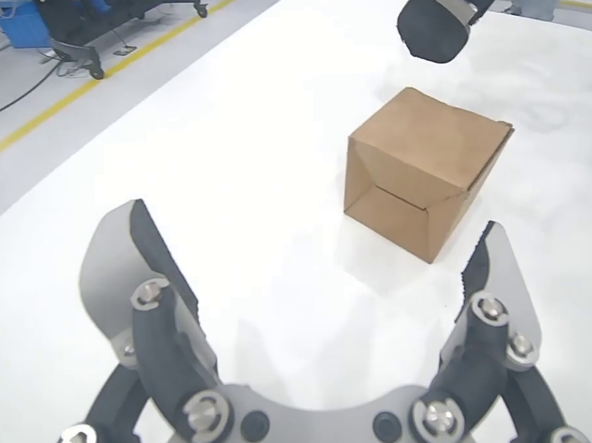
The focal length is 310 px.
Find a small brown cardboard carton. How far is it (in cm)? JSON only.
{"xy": [424, 173], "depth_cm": 18.2}
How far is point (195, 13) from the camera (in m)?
2.365
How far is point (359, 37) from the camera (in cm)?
48.8
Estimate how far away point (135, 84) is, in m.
1.646
